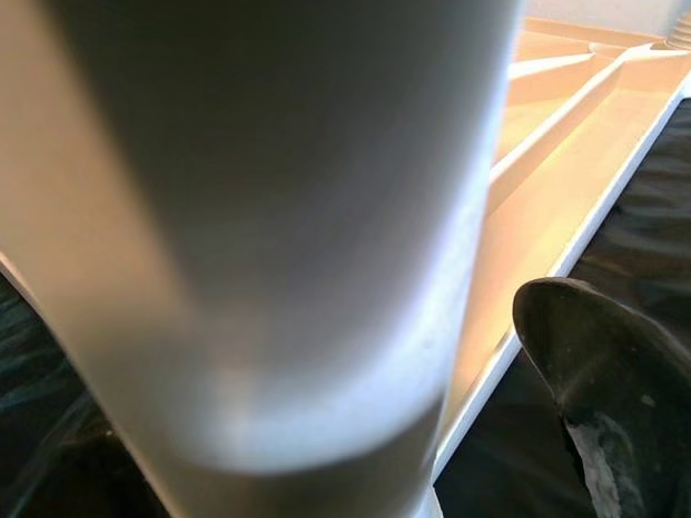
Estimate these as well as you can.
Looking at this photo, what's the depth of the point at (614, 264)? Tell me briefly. The point at (614, 264) sits 0.24 m from the camera.
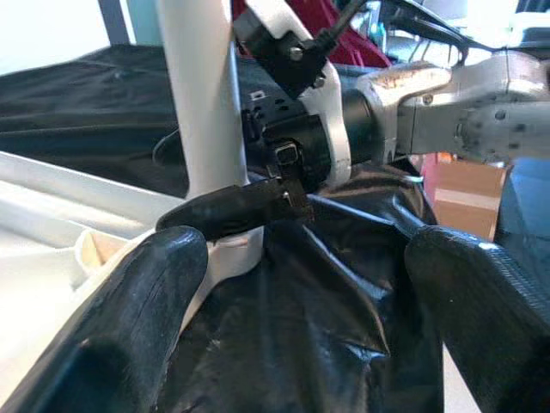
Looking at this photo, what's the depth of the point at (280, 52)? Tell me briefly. The point at (280, 52) sits 0.17 m from the camera.
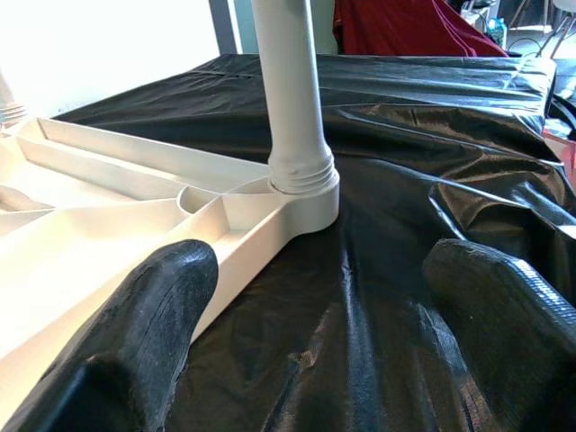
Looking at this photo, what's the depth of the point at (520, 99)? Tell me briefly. The point at (520, 99) sits 0.46 m from the camera.
